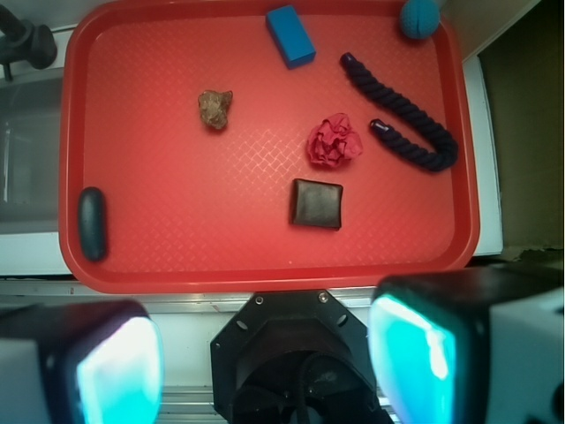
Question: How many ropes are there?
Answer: Just one.

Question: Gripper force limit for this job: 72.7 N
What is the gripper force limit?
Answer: 72.7 N

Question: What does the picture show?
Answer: A robot gripper's view of a red tray holding several small objects, including a dark rope, a blue block and a crumpled red piece of material.

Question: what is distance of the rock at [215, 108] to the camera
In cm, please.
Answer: 26.0 cm

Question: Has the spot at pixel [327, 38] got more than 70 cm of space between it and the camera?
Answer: No

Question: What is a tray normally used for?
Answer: It is used for holding and carrying things.

